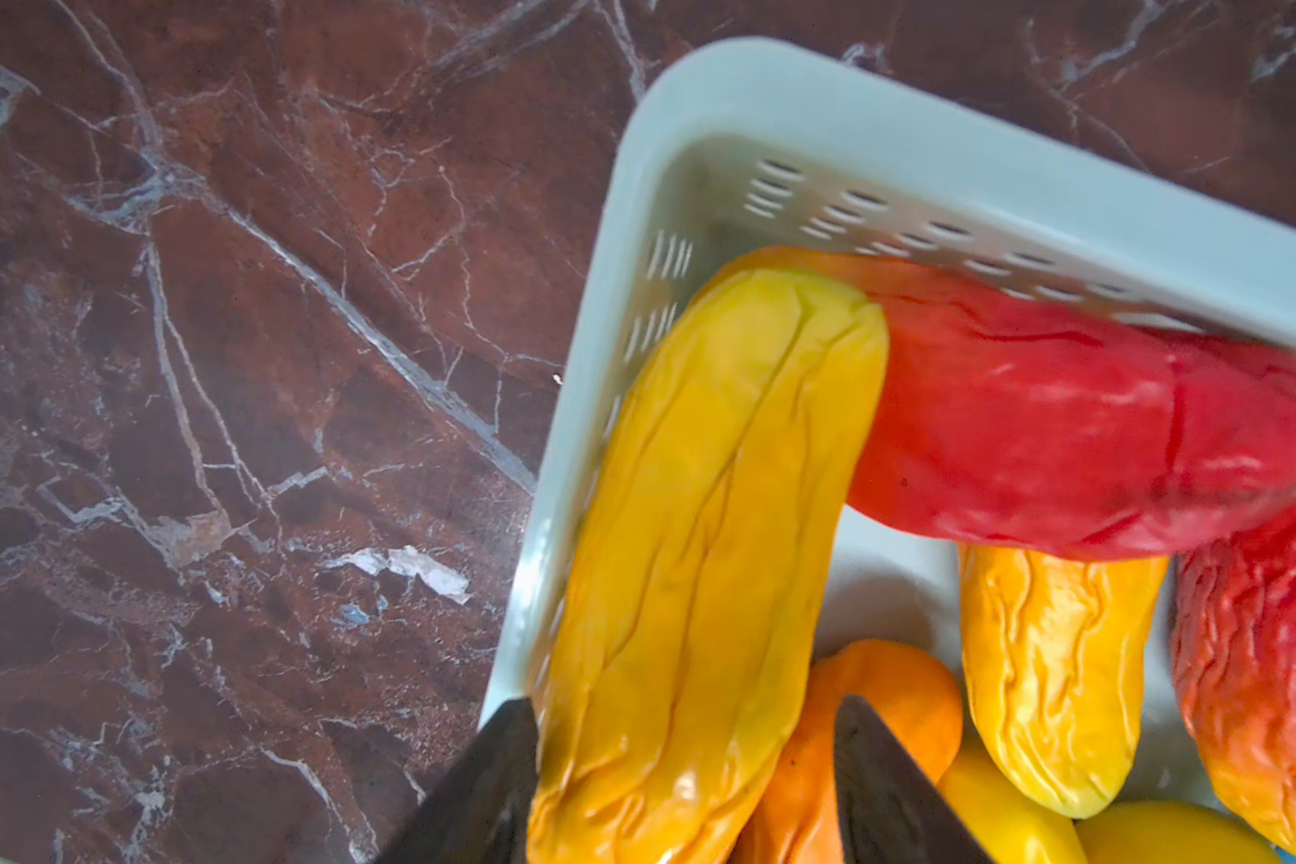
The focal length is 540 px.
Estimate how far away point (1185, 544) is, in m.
0.083
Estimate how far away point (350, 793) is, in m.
0.227
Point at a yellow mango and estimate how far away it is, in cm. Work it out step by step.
Location: (671, 693)
Edges: (573, 558), (815, 622)
Apparent span = sqrt((815 - 573)^2 + (622 - 558)^2) = 250 px
True span: about 4.2 cm
Depth = focal length * true span / apparent span = 540 * 4.2 / 250 = 9.1 cm
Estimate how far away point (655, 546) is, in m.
0.086
